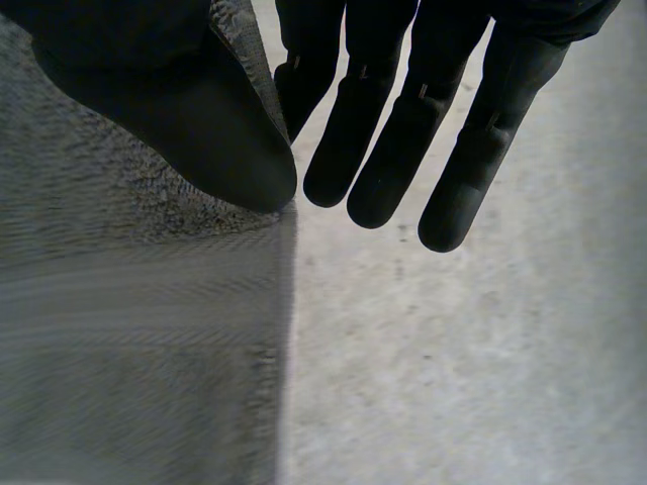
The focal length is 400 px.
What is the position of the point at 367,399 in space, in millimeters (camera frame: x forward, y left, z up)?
(687, -82, -277)

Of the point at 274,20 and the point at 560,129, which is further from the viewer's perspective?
the point at 560,129

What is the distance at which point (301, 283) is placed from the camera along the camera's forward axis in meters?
0.630

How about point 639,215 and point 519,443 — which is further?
point 639,215

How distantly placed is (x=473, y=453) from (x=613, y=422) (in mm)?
498

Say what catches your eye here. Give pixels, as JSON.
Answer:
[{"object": "towel", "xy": [132, 334]}]

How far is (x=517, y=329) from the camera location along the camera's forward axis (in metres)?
0.849

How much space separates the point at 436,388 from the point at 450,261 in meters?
0.244

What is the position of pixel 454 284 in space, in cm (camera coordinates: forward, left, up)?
(76.7, -25.9, -8.7)

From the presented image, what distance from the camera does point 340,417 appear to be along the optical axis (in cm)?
66.4

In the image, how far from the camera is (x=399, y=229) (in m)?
0.708

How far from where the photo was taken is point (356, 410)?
0.677 meters

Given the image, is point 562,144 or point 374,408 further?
point 562,144

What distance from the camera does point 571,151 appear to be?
90.7cm

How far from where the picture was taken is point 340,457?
66.5 centimetres

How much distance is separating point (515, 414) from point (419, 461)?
265 mm

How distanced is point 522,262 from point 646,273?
0.492 meters

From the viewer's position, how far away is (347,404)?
0.670 meters
